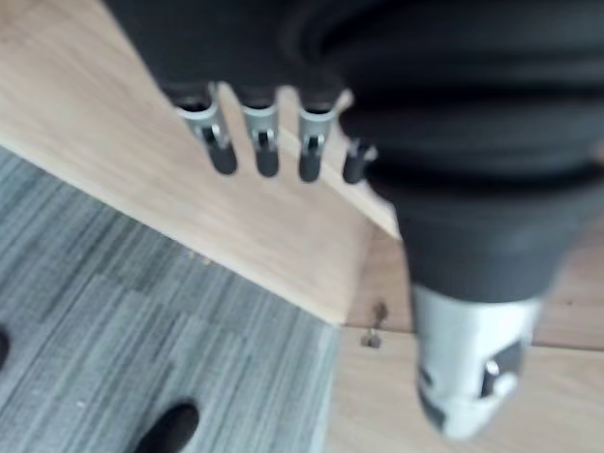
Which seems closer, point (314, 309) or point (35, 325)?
point (35, 325)

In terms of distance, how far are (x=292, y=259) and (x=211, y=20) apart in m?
0.631

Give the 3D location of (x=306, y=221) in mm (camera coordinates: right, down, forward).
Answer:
(10, -14, 708)

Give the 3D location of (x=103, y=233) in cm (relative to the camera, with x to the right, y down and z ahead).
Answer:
(-35.6, 1.3, 53.4)

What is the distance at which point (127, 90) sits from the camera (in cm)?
53.8

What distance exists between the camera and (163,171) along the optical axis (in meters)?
0.550

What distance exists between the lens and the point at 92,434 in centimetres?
47.3

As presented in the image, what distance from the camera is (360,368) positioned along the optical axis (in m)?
0.639

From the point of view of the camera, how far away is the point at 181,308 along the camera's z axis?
58.2 cm

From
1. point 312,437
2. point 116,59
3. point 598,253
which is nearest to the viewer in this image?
point 598,253

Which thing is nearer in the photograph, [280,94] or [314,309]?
[280,94]

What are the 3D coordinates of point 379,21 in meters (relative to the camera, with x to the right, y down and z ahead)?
(0.011, -0.028, 0.040)

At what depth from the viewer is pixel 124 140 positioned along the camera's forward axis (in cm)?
52.3

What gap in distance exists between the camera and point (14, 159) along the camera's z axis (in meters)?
0.486

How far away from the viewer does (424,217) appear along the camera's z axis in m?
0.053

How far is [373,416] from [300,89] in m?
0.661

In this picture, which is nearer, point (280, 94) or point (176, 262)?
point (280, 94)

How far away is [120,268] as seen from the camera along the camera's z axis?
1.767ft

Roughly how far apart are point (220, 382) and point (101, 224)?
1.246 ft

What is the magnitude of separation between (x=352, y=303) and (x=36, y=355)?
24.02 inches

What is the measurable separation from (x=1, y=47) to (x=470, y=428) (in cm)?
70.3

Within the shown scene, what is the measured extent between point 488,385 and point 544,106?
60 mm

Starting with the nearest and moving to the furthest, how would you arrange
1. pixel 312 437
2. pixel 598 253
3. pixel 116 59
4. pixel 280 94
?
pixel 280 94 < pixel 598 253 < pixel 116 59 < pixel 312 437
